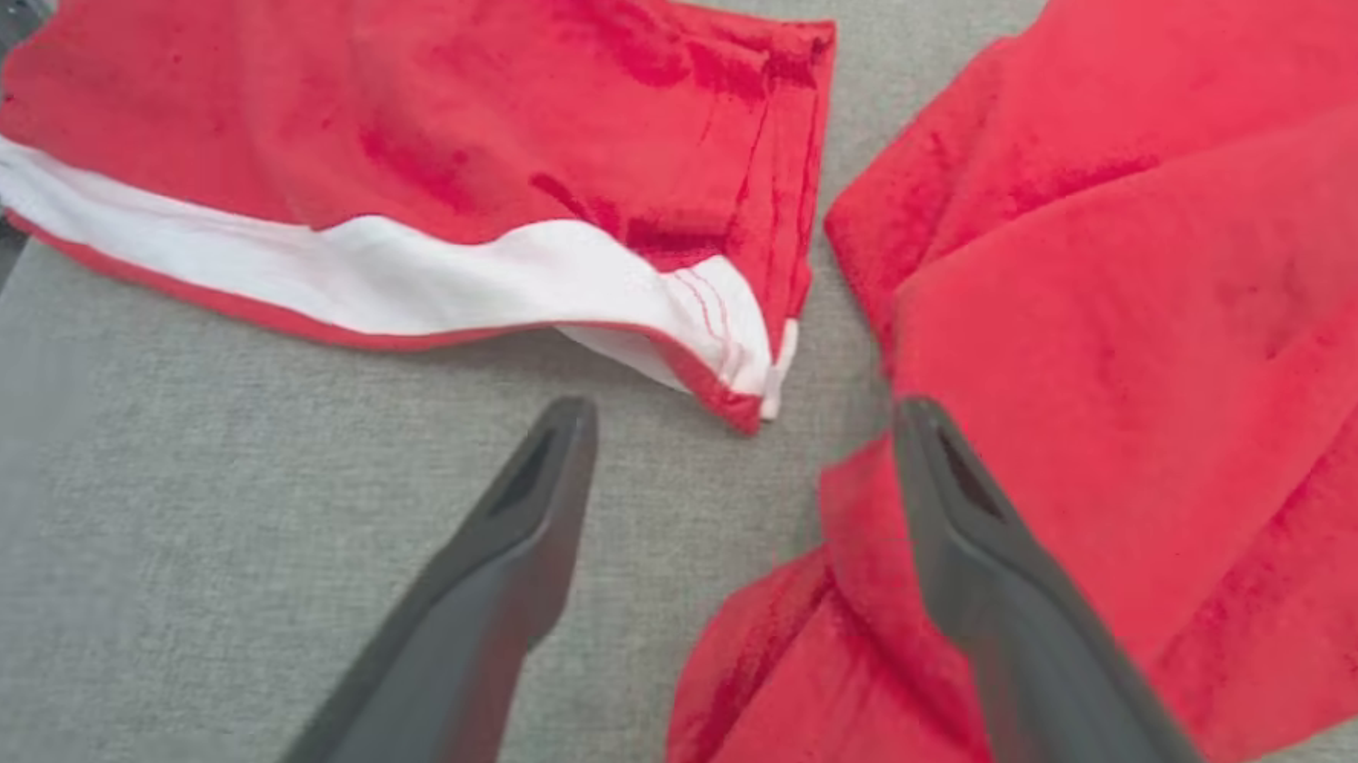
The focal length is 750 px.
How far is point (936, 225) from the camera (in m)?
0.205
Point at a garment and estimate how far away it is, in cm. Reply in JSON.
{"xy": [373, 123], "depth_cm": 21.1}
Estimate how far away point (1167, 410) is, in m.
0.170
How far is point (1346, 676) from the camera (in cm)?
16.8
